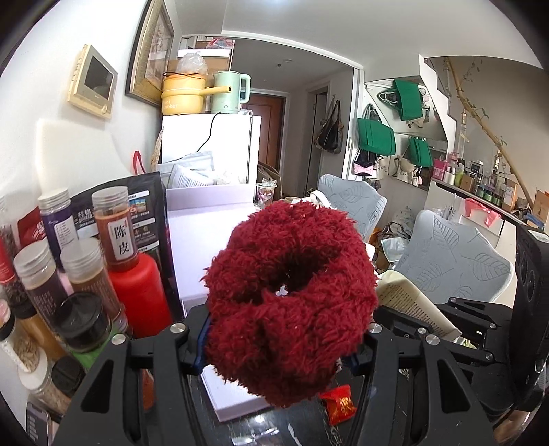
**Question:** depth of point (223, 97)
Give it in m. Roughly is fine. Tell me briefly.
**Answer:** From the lens, point (223, 97) is about 0.9 m away.

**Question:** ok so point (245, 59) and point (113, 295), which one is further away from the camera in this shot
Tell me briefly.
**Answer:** When point (245, 59) and point (113, 295) are compared by camera distance, the farther is point (245, 59).

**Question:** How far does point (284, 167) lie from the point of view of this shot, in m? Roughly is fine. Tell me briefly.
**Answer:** From the lens, point (284, 167) is about 3.9 m away.

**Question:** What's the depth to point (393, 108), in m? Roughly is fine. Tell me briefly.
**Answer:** Point (393, 108) sits 1.8 m from the camera.

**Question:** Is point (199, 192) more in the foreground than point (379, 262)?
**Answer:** yes

